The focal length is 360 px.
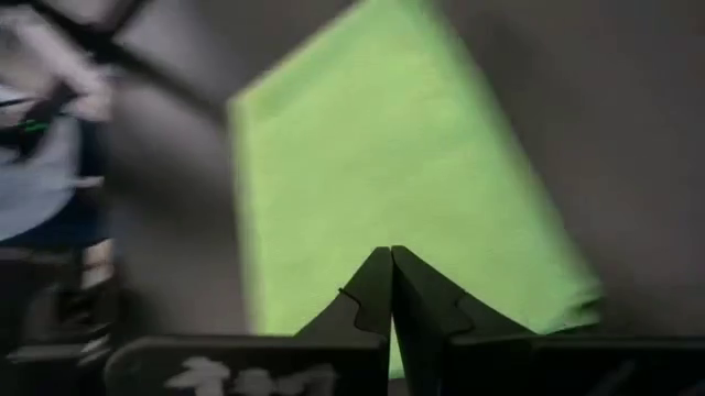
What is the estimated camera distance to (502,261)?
0.144 metres

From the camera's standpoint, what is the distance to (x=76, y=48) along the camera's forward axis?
19.43 inches

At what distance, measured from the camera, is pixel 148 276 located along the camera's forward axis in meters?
0.309

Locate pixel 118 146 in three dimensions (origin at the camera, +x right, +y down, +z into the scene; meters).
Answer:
(-0.280, -0.063, 0.422)

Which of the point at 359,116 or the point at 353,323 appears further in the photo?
the point at 359,116

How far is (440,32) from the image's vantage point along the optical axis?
198 mm

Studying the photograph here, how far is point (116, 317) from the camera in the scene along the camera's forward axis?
31.6 cm

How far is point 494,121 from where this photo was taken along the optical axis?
0.557 ft

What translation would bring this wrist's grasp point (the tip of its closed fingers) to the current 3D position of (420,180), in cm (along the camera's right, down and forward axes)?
(2.2, -2.8, 6.7)

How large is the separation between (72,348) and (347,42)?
0.324 m

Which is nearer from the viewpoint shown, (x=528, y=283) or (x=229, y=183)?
(x=528, y=283)

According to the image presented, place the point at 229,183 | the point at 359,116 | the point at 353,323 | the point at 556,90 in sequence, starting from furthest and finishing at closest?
the point at 229,183 → the point at 359,116 → the point at 556,90 → the point at 353,323

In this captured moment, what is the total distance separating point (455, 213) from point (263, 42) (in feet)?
0.760

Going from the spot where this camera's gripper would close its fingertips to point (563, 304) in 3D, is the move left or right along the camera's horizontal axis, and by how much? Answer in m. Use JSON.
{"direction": "right", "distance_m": 0.065}

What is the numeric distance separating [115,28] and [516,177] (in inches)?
24.27

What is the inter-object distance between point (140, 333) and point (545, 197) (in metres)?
0.316

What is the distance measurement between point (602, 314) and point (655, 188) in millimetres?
50

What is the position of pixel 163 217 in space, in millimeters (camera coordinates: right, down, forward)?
(-171, 16, 320)

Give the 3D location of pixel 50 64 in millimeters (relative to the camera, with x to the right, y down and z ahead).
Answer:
(-493, -220, 574)

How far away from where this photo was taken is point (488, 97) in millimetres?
175

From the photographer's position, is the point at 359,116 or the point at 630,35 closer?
the point at 630,35

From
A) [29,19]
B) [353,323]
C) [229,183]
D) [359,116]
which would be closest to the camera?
[353,323]

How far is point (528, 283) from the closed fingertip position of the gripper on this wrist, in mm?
64

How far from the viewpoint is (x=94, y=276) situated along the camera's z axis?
1.076ft

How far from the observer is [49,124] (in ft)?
2.026

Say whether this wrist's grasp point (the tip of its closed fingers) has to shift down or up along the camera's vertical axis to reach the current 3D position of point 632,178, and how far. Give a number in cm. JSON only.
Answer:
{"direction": "up", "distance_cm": 2.7}

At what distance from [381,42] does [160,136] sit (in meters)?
0.266
